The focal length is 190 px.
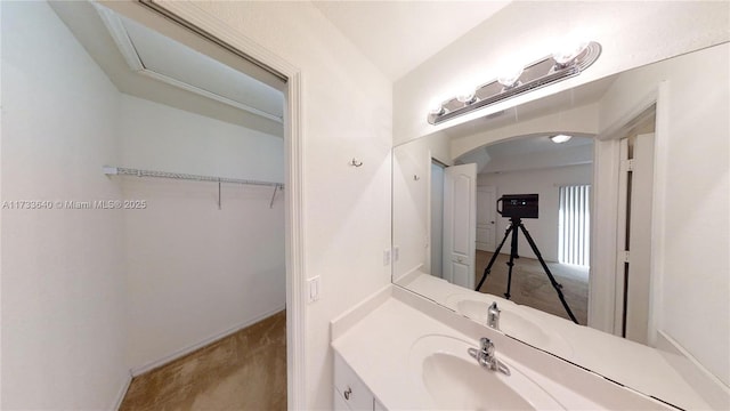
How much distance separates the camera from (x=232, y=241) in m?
2.04

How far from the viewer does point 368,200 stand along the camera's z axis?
1135 mm

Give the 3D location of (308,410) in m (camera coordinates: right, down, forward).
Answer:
(-0.25, 0.92, 0.87)

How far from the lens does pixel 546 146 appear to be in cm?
84

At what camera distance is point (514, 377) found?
0.73 m

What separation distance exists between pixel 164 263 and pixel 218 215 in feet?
1.82

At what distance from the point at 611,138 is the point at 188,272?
2.90m

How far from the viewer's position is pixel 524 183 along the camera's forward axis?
91 cm

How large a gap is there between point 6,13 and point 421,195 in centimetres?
191

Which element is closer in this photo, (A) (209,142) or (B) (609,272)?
(B) (609,272)

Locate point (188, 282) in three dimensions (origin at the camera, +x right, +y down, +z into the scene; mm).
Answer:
(-1652, 722, 1810)

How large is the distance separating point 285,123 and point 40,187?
3.59 feet

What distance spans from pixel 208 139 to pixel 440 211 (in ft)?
7.24

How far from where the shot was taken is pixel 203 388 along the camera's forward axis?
1464 millimetres

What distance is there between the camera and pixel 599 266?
728mm

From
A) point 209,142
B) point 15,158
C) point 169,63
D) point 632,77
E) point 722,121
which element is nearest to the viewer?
point 722,121

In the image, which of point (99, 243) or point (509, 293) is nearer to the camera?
point (509, 293)

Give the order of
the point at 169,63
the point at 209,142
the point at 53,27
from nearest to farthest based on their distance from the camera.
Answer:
the point at 53,27 → the point at 169,63 → the point at 209,142

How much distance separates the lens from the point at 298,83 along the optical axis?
775 millimetres

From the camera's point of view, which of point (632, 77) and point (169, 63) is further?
point (169, 63)

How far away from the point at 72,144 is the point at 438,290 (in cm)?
213

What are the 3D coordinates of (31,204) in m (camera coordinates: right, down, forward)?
(-1.36, 0.00, 0.79)

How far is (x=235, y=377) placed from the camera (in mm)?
1558
